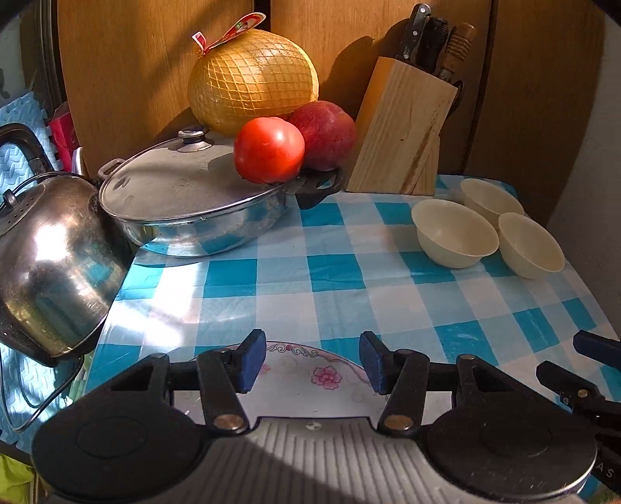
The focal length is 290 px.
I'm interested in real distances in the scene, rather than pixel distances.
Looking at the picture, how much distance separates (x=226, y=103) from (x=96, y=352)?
0.949 ft

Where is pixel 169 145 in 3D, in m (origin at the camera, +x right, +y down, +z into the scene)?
(-0.189, -0.162, 0.325)

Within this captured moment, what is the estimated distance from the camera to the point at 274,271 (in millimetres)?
308

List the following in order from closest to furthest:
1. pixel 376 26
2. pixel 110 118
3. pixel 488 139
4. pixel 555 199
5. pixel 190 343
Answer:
pixel 190 343, pixel 376 26, pixel 110 118, pixel 488 139, pixel 555 199

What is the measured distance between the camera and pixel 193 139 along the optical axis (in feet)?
0.976

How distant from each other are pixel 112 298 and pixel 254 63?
1.017 ft

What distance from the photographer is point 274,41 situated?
241mm

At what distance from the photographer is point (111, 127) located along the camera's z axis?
38.3 cm

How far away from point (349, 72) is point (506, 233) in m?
0.333

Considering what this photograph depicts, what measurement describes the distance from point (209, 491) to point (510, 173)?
2.315 ft

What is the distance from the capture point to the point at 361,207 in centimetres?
40.9

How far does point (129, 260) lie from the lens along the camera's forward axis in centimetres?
32.9

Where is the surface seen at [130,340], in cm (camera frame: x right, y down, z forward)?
(-17.5, 6.9, 23.2)

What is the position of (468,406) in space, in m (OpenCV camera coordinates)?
(0.040, 0.035, 0.060)

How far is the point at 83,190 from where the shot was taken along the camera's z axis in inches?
10.09

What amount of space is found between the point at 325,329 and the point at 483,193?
14.69 inches

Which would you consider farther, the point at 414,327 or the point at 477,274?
the point at 477,274

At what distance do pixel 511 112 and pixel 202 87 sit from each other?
0.546m

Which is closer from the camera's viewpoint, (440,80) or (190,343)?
(190,343)

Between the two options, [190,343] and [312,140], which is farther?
[312,140]

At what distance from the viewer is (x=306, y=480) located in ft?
0.141

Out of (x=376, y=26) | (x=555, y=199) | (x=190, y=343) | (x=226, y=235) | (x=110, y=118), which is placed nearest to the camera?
(x=190, y=343)

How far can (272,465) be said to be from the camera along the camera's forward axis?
4.6 cm
